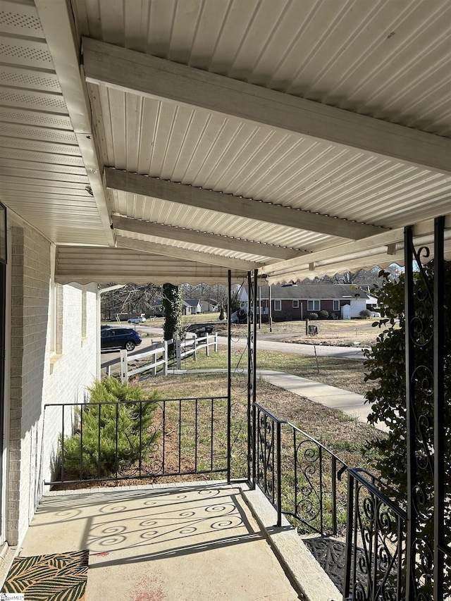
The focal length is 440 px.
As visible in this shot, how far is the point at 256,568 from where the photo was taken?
3.13 meters

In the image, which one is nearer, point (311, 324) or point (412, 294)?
point (412, 294)

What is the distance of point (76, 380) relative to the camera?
682cm

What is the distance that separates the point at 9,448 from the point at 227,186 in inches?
97.4

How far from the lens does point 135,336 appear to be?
60.5ft

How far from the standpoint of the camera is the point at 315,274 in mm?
4020

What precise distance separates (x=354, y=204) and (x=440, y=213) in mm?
510

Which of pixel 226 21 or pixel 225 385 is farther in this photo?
pixel 225 385

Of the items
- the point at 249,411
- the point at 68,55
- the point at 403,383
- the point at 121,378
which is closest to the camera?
the point at 68,55

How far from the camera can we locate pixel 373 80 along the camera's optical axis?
1395 mm

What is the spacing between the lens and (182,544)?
11.3ft

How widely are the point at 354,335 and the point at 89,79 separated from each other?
21907 millimetres

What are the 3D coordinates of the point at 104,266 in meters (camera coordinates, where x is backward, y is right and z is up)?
(-4.96, -1.35, 0.38)

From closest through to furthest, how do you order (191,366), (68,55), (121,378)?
(68,55), (121,378), (191,366)

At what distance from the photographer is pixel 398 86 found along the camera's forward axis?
1409 millimetres

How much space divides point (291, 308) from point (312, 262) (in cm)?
2717

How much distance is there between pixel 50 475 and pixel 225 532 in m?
2.06

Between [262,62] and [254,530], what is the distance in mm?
3495

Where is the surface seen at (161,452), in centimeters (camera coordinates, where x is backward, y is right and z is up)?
(-620, -90, -212)

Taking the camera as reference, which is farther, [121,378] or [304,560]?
[121,378]

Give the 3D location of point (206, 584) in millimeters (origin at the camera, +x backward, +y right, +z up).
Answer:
(-2965, -124, -1893)

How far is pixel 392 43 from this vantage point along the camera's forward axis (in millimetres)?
1228

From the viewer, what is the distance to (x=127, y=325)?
90.3 ft
